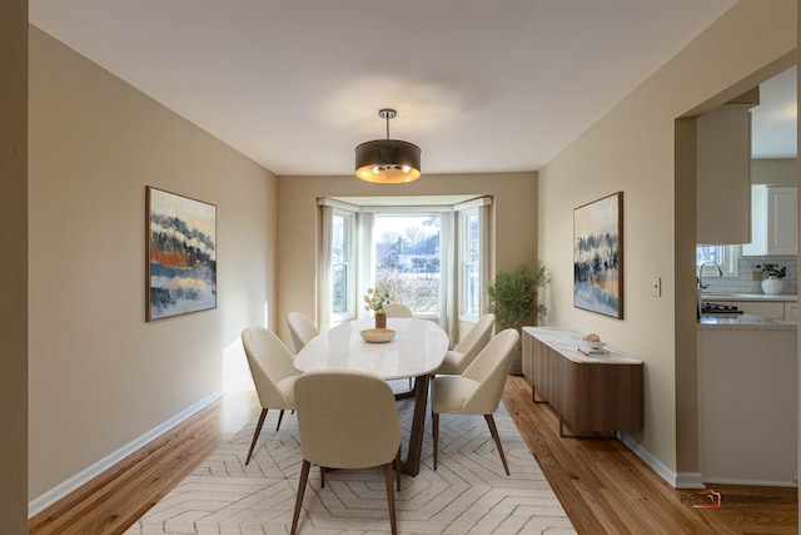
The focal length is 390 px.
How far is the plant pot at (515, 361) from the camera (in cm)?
469.5
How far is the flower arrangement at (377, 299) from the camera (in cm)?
317.9
